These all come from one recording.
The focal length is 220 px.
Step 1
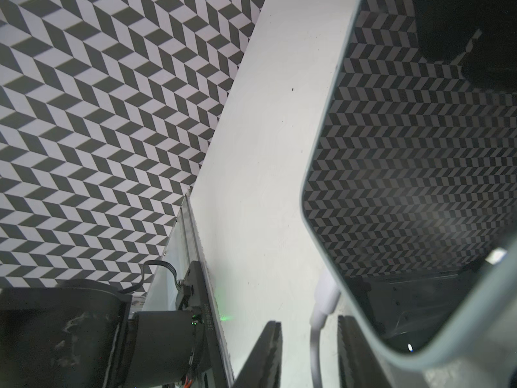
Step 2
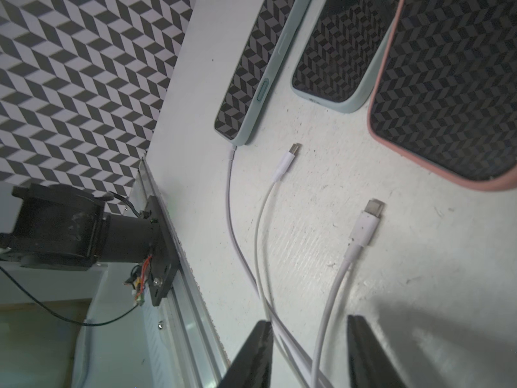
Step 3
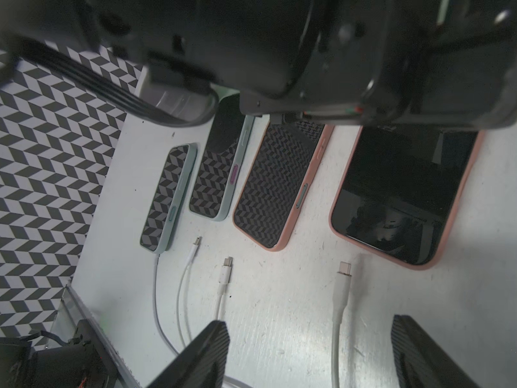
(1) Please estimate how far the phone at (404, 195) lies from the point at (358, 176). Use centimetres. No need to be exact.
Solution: 3 centimeters
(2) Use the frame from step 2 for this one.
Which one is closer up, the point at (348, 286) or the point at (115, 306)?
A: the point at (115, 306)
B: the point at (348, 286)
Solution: B
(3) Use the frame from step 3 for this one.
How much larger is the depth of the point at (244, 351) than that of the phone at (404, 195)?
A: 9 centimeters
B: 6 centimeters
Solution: B
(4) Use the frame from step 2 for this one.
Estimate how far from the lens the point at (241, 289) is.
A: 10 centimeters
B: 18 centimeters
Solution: B
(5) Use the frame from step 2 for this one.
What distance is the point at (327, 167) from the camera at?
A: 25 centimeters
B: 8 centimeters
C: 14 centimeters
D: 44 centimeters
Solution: C
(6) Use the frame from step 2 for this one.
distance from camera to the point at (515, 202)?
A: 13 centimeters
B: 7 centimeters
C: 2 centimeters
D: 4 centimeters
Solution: B
